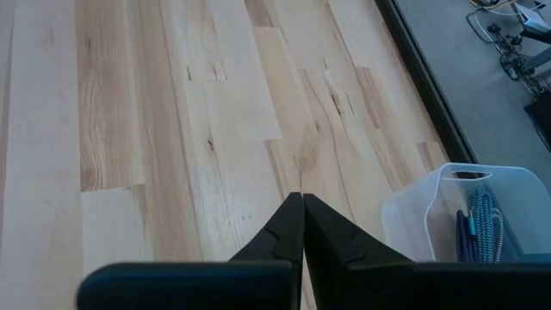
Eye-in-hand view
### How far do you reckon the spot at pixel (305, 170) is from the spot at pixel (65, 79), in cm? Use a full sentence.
The spot at pixel (305, 170) and the spot at pixel (65, 79) sit about 22.6 centimetres from each other.

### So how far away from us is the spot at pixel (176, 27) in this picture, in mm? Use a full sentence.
In camera coordinates, the spot at pixel (176, 27) has a depth of 294 millimetres.

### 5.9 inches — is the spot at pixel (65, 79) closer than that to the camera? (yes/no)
No

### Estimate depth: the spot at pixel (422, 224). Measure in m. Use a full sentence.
The spot at pixel (422, 224) is at a depth of 0.238 metres.

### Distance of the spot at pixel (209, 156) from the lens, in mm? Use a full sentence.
The camera sees the spot at pixel (209, 156) at a depth of 253 millimetres.

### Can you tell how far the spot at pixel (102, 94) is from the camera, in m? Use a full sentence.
Relative to the camera, the spot at pixel (102, 94) sits at a depth of 0.241 metres.

